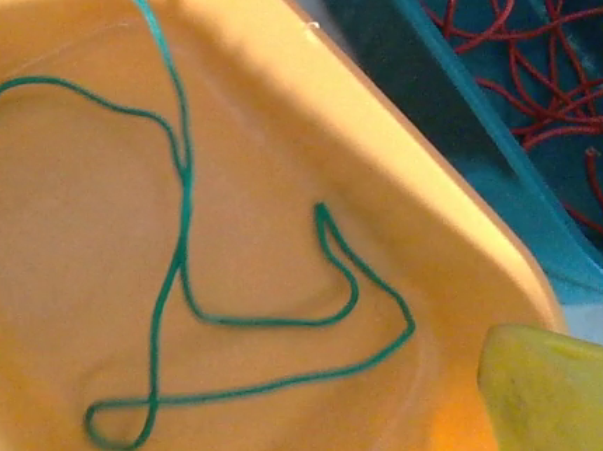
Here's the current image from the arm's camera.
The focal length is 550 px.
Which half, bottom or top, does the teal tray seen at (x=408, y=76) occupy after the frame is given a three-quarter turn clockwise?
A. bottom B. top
B
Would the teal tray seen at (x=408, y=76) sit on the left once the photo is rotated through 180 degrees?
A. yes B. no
A
